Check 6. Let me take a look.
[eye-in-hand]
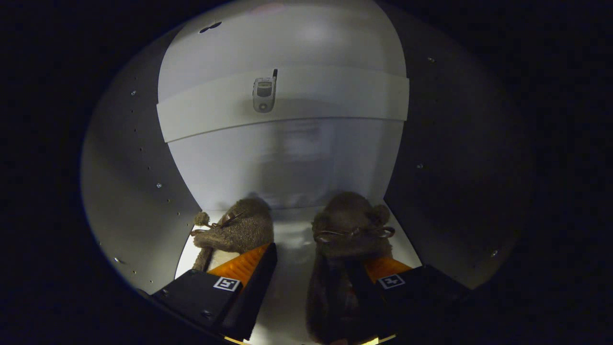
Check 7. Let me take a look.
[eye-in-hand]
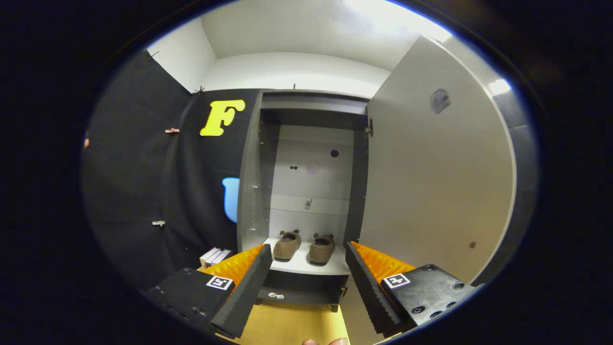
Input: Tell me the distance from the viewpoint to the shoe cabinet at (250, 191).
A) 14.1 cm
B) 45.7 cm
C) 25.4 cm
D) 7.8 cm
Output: B
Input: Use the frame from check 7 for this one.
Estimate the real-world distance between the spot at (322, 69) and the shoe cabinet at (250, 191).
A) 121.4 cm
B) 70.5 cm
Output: A
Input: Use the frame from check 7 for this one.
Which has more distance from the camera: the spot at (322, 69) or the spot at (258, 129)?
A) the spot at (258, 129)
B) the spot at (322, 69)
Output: B
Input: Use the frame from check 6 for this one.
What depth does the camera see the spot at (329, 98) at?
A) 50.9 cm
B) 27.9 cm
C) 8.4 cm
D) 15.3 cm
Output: D
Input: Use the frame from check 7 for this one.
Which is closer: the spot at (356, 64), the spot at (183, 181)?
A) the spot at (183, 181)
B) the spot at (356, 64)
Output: A
